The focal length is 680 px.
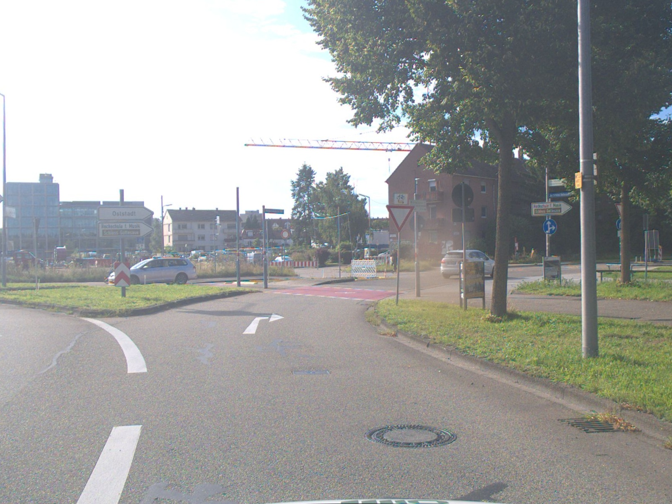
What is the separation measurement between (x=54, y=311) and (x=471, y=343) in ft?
50.6

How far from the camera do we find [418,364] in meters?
9.62

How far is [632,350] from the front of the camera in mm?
9599

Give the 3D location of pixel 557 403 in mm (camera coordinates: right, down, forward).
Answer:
(2253, 1472, 6828)

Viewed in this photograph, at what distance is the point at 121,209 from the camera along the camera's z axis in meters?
22.2

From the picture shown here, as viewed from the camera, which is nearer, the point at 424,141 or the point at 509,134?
the point at 509,134

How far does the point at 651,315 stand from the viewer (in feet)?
48.5

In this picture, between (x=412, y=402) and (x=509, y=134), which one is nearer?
(x=412, y=402)

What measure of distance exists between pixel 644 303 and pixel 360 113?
8.86 m

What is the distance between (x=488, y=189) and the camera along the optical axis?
78661mm

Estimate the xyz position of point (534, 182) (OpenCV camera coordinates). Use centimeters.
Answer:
(2276, -766, 7697)

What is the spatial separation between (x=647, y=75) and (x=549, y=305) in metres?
8.59

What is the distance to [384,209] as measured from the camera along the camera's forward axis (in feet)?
62.7

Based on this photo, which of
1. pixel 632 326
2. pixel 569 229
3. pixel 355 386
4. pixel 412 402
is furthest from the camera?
pixel 569 229

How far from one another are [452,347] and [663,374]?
340 centimetres

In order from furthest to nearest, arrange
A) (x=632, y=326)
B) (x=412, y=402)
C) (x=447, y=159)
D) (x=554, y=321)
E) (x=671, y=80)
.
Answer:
1. (x=447, y=159)
2. (x=554, y=321)
3. (x=632, y=326)
4. (x=671, y=80)
5. (x=412, y=402)

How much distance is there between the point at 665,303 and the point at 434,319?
267 inches

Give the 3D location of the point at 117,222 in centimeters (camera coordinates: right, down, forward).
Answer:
(-709, -90, 2225)

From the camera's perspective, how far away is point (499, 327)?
12753 mm

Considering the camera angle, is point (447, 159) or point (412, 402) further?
point (447, 159)

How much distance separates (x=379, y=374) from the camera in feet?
29.0

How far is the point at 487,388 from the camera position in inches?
305

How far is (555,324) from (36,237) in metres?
25.3
